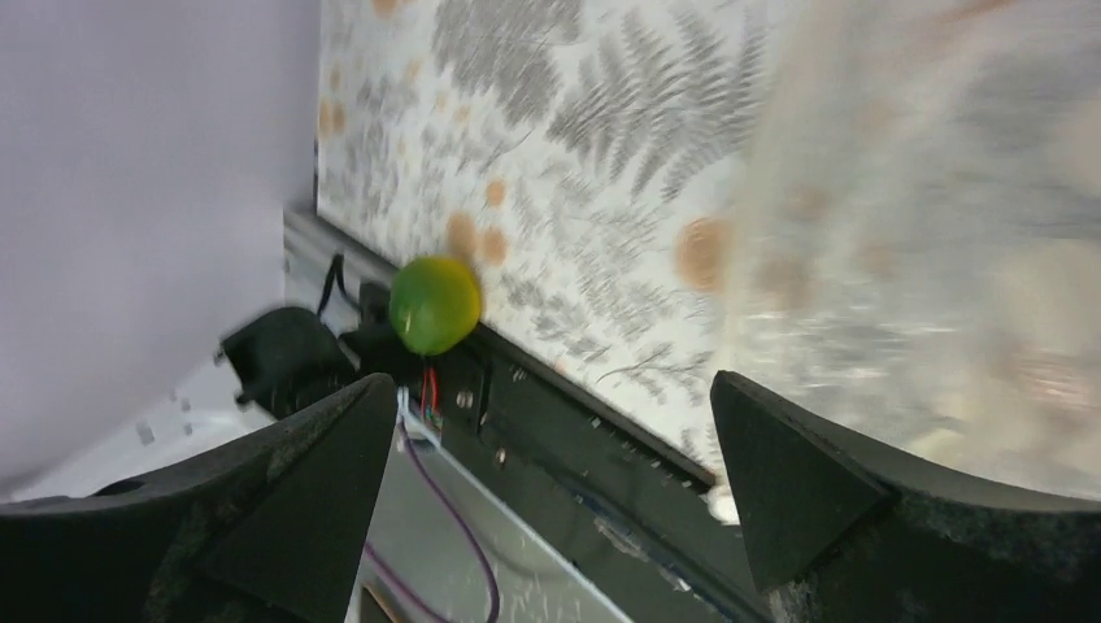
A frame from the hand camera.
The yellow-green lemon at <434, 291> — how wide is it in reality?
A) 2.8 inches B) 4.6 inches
A
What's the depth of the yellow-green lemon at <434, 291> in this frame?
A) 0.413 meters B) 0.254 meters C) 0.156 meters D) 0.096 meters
A
